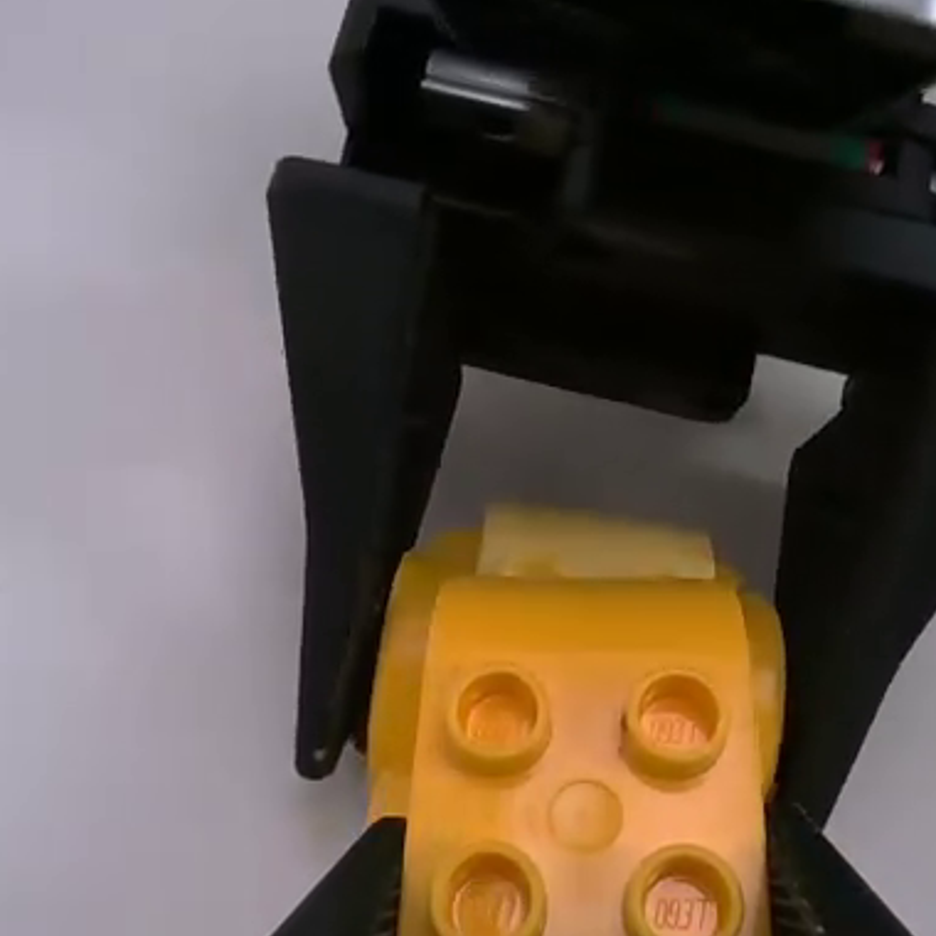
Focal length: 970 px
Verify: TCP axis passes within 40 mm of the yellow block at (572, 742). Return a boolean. True
